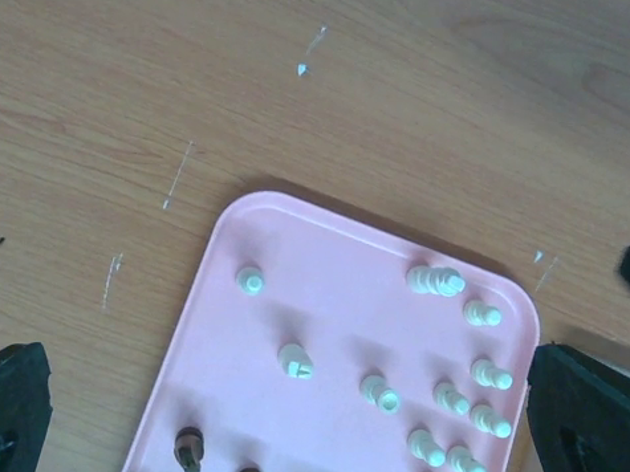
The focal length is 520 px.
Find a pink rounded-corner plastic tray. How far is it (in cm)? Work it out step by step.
Pixel: (336, 296)
Edges: (173, 339), (505, 465)
Size in the image = √((505 - 173)² + (465 - 339)²) = 355 px
Physical size ≈ 21.9 cm
Depth = focal length · physical size / size in the image = 520 · 21.9 / 355 = 32.1 cm
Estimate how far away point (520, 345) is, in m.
0.337
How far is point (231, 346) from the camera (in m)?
0.315
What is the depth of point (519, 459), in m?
0.329
